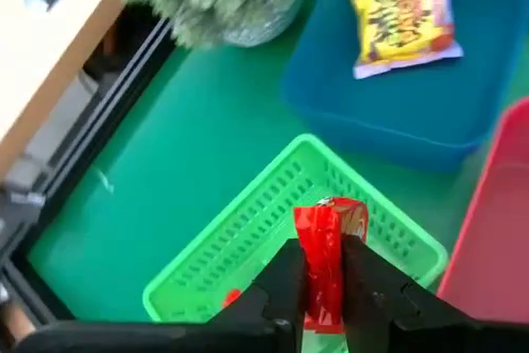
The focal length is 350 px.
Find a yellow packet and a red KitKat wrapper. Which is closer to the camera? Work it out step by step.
Yellow packet: pixel (405, 26), depth ~ 25.3 cm
Red KitKat wrapper: pixel (329, 219), depth ~ 9.3 cm
Depths: 9.3 < 25.3
Answer: red KitKat wrapper
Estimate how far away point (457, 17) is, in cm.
26.9
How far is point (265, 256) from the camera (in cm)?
26.0
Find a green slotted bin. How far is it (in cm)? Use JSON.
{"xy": [218, 265], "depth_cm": 24.6}
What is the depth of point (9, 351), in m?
0.302
